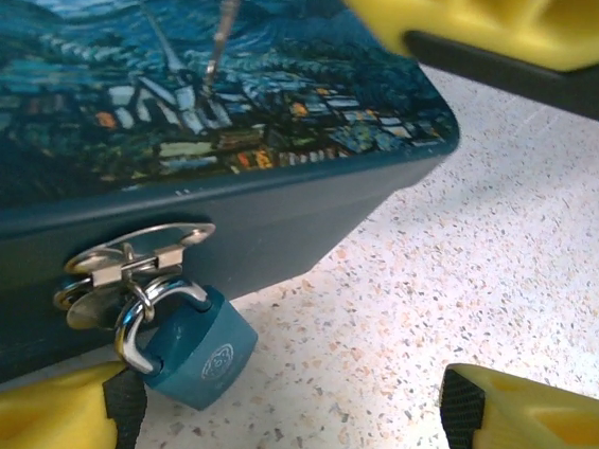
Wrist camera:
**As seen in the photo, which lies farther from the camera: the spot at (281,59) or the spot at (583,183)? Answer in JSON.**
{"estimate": "spot at (583,183)"}

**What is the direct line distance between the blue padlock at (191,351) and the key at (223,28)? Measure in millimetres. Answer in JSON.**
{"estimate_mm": 67}

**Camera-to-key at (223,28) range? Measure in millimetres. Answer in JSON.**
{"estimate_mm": 81}

